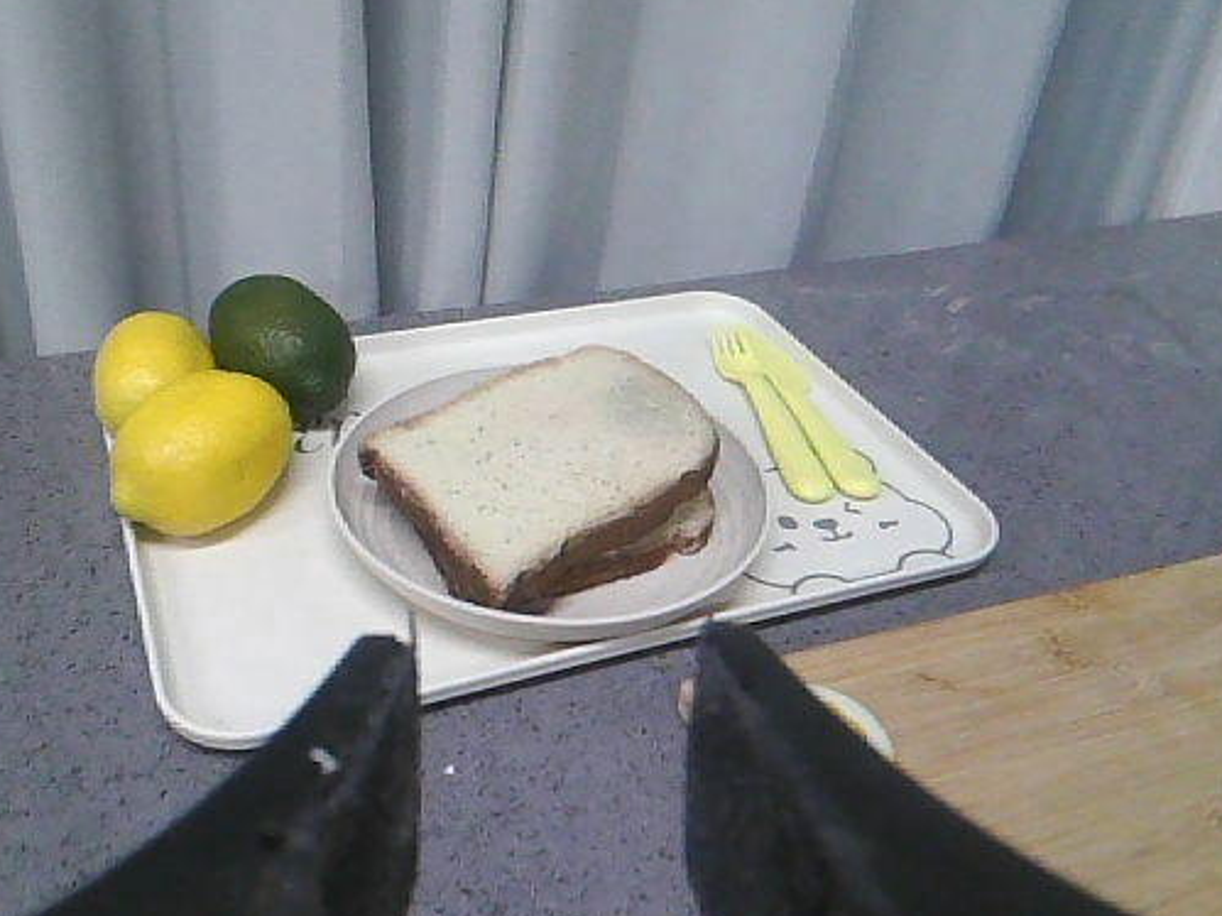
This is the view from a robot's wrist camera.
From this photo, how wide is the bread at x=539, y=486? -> 137 mm
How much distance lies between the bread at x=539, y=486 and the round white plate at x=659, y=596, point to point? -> 71 mm
